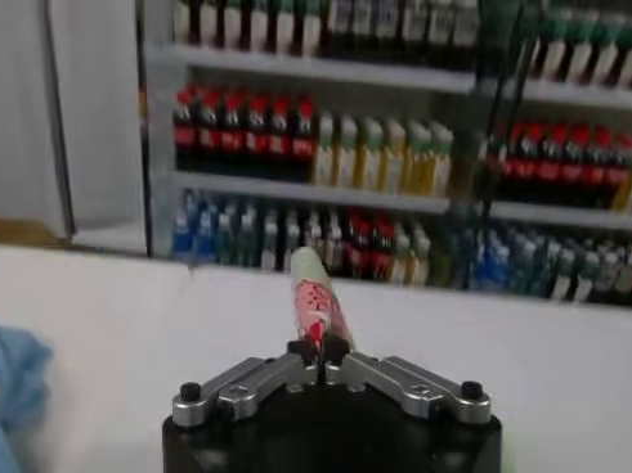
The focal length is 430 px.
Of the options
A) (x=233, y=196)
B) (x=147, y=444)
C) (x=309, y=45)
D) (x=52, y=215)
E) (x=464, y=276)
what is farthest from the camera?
(x=52, y=215)

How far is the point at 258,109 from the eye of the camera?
1.264 meters

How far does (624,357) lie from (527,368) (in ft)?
0.492

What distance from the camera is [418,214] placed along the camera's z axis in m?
1.575

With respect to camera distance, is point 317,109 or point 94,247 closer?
point 317,109

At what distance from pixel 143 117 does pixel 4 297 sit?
2.452ft

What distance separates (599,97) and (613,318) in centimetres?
86.2

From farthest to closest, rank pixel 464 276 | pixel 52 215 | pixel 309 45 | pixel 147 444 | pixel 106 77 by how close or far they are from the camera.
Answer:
pixel 52 215 → pixel 106 77 → pixel 464 276 → pixel 309 45 → pixel 147 444

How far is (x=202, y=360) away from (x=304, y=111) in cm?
96.7

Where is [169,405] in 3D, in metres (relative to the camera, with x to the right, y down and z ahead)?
(-0.143, 0.164, 0.400)

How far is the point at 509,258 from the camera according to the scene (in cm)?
146.0

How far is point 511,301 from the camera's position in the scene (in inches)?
26.09

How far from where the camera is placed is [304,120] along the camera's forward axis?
49.78 inches

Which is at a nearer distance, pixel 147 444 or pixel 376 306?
pixel 147 444

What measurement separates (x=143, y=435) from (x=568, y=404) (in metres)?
0.444

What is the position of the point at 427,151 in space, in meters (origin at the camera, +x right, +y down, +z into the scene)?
(0.339, -0.260, 1.320)

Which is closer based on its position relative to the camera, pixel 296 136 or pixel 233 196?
pixel 296 136

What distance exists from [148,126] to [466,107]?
0.932m

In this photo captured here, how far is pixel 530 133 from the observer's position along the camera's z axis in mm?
1325

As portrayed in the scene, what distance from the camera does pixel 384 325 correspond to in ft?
1.853

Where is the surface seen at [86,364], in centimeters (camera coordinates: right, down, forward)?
(-24.2, 13.5, 43.1)

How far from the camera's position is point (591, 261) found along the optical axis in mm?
1438

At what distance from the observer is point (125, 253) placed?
6.291 feet
